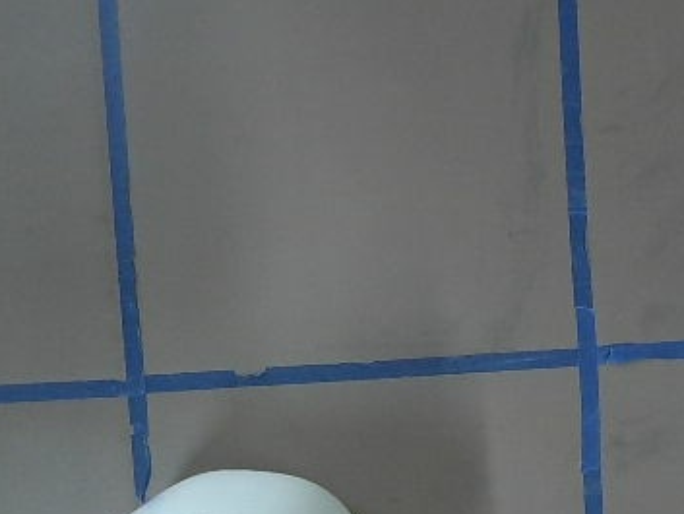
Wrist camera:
What's the depth to the spot at (107, 231), in meters? 0.49 m
Tell me how far into the scene the spot at (227, 476) sits, measured from the camera. In meters, please. 0.46 m
Quick one: depth of the spot at (138, 346), in meters? 0.49 m
Please tell me the depth of the spot at (398, 127) as seen from the camera. In meters, please. 0.47 m
dist the spot at (398, 127) to the spot at (138, 346), in meters? 0.18 m
